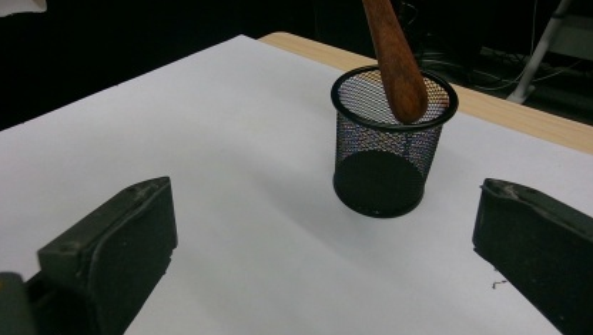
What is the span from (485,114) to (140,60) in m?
0.784

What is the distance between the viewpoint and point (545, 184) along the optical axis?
0.916ft

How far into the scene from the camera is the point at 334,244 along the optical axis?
24.9cm

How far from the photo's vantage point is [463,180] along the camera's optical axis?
0.289 m

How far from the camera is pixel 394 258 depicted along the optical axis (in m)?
0.236

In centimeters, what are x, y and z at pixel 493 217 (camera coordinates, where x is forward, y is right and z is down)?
(8.0, 5.1, 1.3)

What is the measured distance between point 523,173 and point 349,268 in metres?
0.197

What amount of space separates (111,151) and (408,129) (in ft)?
1.060

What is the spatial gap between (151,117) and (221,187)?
0.173 meters

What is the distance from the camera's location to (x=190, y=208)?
28.5cm

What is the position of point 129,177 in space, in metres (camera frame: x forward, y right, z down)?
(0.320, -0.174, 0.010)

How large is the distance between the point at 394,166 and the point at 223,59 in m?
0.393

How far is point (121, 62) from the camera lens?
765 millimetres

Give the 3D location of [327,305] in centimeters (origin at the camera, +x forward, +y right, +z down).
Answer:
(21.4, 2.1, 9.6)

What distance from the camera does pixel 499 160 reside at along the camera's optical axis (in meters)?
0.305

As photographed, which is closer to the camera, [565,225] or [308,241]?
[565,225]

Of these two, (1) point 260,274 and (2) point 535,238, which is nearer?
(2) point 535,238

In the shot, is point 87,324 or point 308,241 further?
point 308,241

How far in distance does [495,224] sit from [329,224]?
18.8 centimetres

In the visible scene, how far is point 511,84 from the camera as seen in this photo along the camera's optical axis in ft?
5.052

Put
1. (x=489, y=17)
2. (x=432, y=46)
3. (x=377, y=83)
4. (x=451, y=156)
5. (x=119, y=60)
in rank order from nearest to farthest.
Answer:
1. (x=377, y=83)
2. (x=451, y=156)
3. (x=119, y=60)
4. (x=489, y=17)
5. (x=432, y=46)

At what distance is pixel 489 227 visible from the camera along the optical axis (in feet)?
0.267

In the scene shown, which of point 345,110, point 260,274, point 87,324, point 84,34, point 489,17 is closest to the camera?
point 87,324
